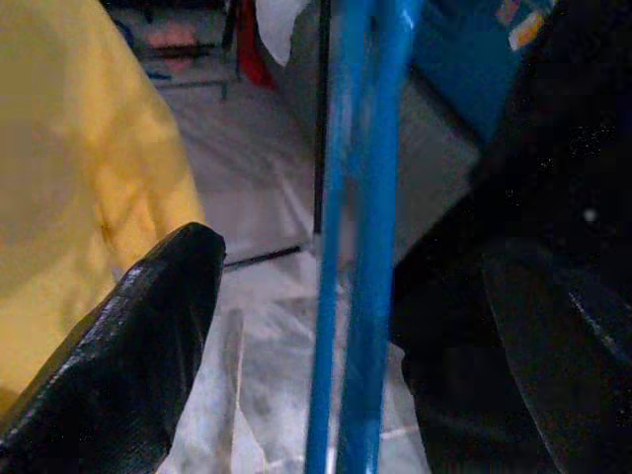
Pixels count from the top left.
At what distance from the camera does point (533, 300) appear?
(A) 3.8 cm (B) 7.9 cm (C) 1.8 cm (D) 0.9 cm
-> B
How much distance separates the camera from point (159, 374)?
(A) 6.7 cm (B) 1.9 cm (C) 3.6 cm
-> A
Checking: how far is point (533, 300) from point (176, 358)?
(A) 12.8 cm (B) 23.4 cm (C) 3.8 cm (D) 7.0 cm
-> D
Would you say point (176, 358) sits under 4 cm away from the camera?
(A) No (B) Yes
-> A
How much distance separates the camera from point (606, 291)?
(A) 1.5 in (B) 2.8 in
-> B
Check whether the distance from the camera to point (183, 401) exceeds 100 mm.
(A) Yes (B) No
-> B
